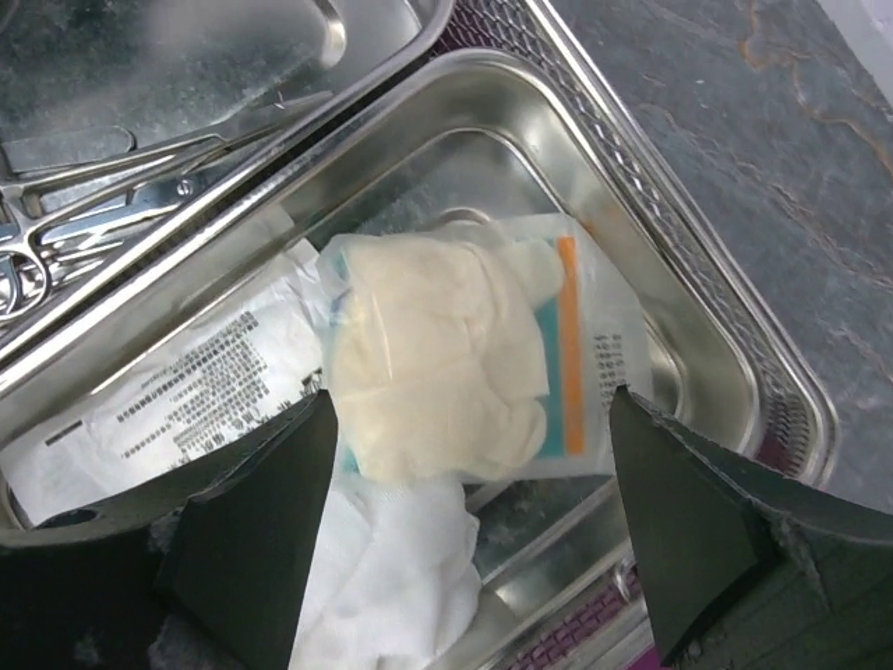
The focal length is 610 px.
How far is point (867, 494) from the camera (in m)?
0.251
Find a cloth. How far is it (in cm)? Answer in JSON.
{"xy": [392, 589], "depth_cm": 20.2}
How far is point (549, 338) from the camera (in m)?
0.212
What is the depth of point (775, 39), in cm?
24.8
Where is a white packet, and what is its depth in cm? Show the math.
Pixel: (232, 369)
Opposite edges: (24, 513), (307, 316)
Size in the image = √((307 - 24)² + (513 - 316)²) = 345 px
Physical size ≈ 11.8 cm
Depth = focal length × physical size / size in the image = 610 × 11.8 / 345 = 20.9 cm
